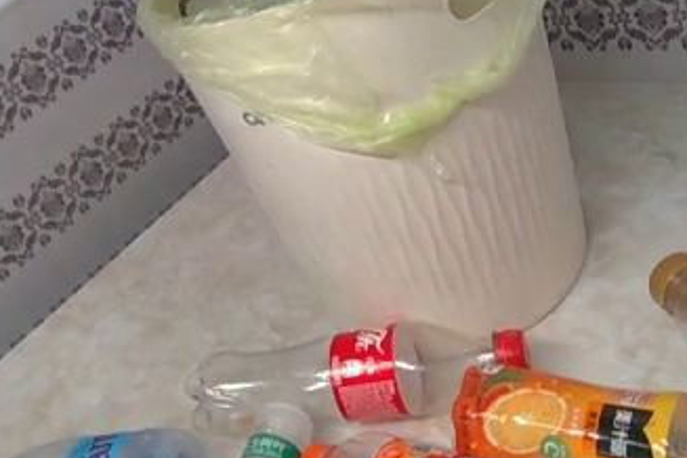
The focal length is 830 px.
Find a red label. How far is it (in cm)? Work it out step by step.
Position in the image: (366, 385)
Opposite edges: (330, 380), (395, 372)
Apparent size = sqrt((395 - 330)^2 + (380 - 372)^2) = 65 px
Real size: about 4.4 cm
Distance from the camera = focal length * real size / apparent size = 830 * 4.4 / 65 = 56.2 cm
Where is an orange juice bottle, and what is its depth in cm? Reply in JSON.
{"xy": [519, 417], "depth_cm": 46.3}
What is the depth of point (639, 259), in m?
0.60
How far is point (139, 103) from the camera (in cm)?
100.9
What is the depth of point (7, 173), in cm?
90.0
